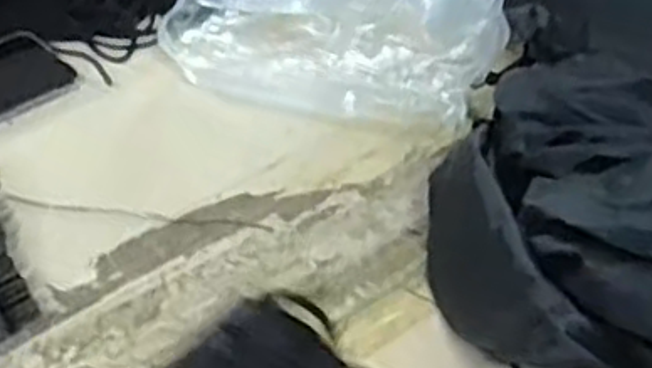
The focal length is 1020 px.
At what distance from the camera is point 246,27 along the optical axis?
816 mm

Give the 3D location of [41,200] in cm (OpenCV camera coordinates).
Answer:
(-18.2, 1.1, 64.1)

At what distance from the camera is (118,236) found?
0.634m

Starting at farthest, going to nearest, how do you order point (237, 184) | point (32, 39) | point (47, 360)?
point (32, 39)
point (237, 184)
point (47, 360)

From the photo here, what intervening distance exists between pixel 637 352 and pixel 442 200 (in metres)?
0.171

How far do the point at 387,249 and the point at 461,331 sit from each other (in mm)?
79

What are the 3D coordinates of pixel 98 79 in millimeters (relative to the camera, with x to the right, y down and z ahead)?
(-170, -78, 752)

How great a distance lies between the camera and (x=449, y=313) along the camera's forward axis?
2.066 feet

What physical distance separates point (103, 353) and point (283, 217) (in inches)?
6.47

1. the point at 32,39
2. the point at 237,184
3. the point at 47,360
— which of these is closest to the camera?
the point at 47,360

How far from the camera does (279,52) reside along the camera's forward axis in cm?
79.6

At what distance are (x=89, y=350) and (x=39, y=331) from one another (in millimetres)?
31

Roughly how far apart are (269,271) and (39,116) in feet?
0.681

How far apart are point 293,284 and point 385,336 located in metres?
0.067

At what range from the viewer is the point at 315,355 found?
0.399 metres

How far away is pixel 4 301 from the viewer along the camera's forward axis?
551 mm

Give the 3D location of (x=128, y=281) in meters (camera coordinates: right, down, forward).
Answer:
(-0.119, 0.059, 0.609)

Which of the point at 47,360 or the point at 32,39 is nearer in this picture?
the point at 47,360

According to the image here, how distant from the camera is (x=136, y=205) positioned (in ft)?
2.170

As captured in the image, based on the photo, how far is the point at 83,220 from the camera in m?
0.637

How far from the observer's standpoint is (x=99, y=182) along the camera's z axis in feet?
2.205

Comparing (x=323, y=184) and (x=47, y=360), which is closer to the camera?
(x=47, y=360)
